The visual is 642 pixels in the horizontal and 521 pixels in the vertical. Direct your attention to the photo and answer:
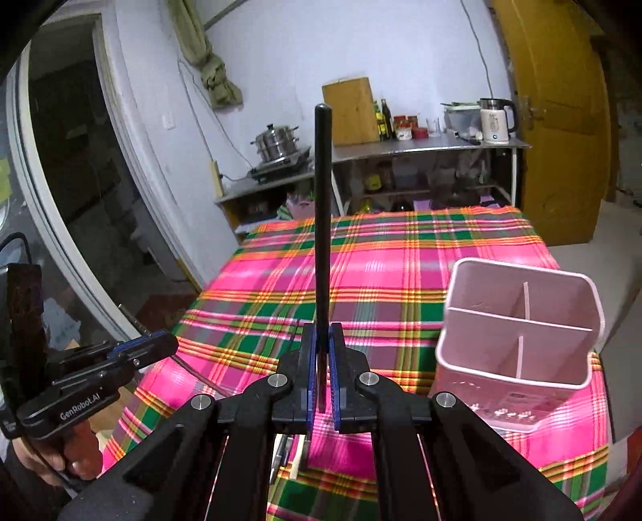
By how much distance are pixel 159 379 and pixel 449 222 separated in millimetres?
670

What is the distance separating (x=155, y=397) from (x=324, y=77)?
172.7 centimetres

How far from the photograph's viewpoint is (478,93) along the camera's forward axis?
100.3 cm

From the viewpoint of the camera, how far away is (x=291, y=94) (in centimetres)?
133.0

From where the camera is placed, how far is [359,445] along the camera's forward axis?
21.2 cm

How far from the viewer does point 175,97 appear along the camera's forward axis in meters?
1.001

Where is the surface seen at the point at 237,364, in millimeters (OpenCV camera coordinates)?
(-126, 148, 351)

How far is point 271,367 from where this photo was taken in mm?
333

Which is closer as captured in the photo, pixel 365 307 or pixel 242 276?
pixel 365 307

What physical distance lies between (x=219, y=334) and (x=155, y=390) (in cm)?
16.9

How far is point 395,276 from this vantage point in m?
0.399

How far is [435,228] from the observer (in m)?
0.486

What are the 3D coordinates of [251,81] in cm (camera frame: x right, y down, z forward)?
(-46.1, -129.5, 129.3)

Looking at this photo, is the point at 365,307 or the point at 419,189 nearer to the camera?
the point at 365,307

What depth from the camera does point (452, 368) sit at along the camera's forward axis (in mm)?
153

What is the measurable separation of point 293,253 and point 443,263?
1.071 ft

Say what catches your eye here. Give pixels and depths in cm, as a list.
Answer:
- black chopstick (323, 200): 7.5 cm
- pink holder (518, 333): 14.9 cm

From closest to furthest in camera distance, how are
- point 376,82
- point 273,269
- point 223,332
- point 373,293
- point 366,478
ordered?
1. point 366,478
2. point 373,293
3. point 223,332
4. point 273,269
5. point 376,82
